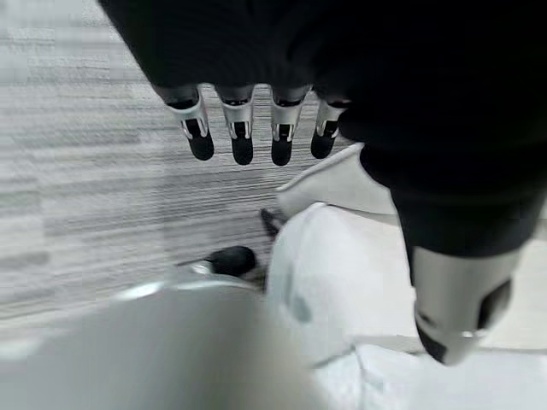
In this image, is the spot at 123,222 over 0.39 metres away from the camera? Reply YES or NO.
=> YES
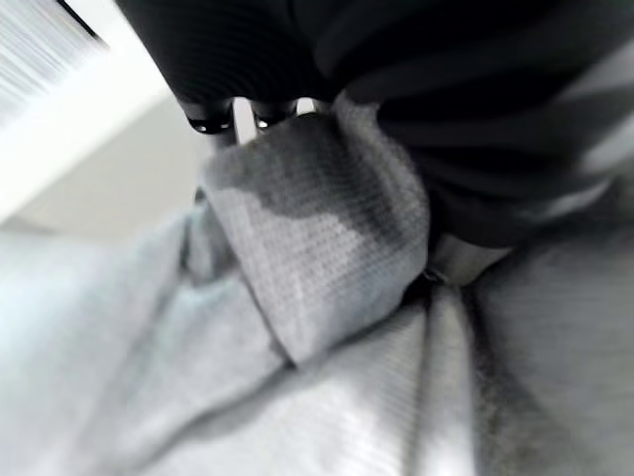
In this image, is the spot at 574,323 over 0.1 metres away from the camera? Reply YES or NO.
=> NO
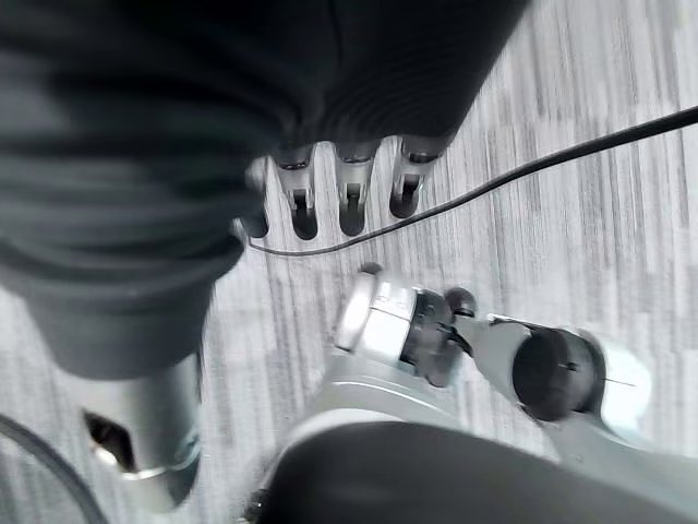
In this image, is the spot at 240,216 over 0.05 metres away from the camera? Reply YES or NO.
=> YES
